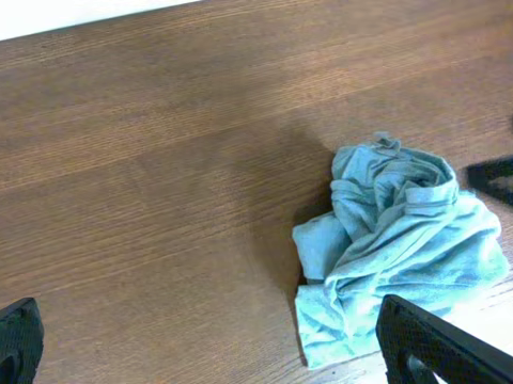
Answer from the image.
How far sideways must you move the gripper to be aligned with the cloth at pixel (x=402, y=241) (cm)? Round it.
=> Right: 15cm.
What's the forward offset of the cloth from the fingertips along the tool axis (cm)? Round it.
=> 16cm.
